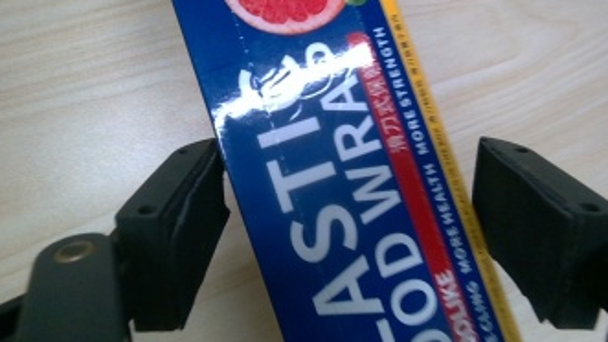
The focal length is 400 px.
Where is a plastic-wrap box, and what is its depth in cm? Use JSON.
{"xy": [333, 195], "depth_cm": 8.0}
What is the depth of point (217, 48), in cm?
8.1
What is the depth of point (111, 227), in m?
0.13
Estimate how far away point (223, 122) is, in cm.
8.0
